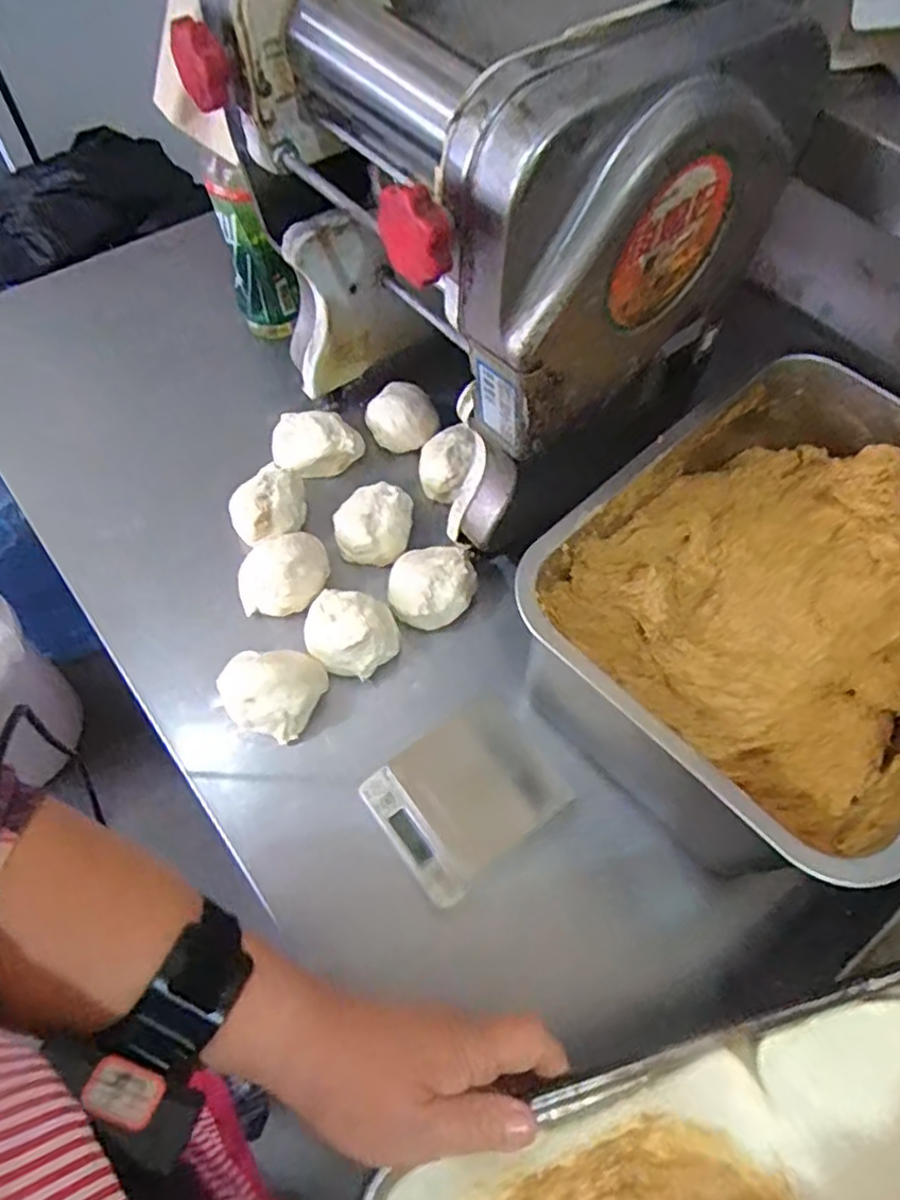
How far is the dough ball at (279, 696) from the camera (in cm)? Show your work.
Edges: (216, 687), (329, 687)
Real size ≈ 8.6 cm
Apparent size = 329 - 216 = 113 px
Focal length ≈ 700 px
Depth = focal length × real size / apparent size = 700 × 8.6 / 113 = 53.3 cm
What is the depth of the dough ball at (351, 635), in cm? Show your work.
Edges: (303, 635), (400, 635)
Real size ≈ 7.6 cm
Apparent size = 400 - 303 = 97 px
Depth = focal length × real size / apparent size = 700 × 7.6 / 97 = 54.8 cm
